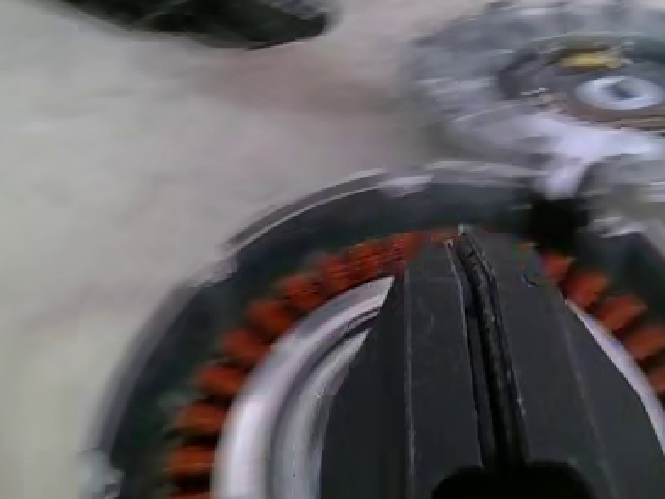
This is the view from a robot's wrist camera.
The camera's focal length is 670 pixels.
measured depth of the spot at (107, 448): 10 centimetres
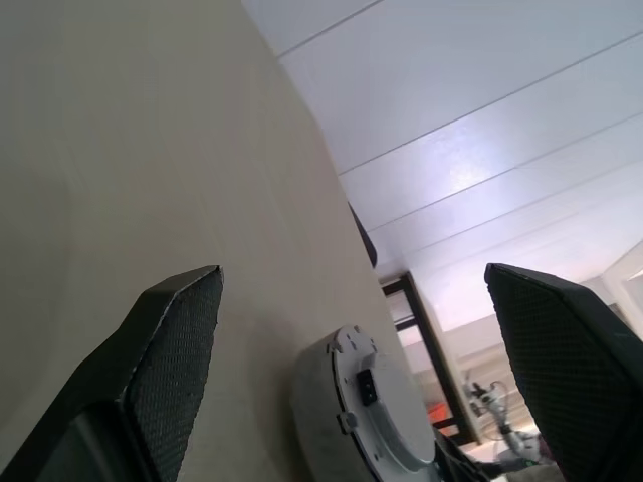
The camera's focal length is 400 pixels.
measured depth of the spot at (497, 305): 10 centimetres
